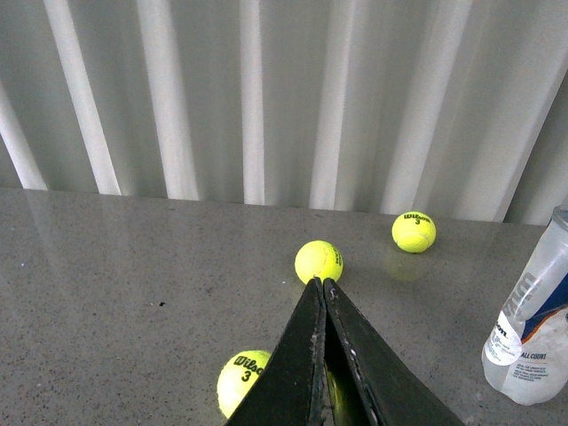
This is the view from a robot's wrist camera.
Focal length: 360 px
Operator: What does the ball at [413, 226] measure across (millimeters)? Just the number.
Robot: 66
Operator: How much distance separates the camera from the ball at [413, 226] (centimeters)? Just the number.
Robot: 56.8
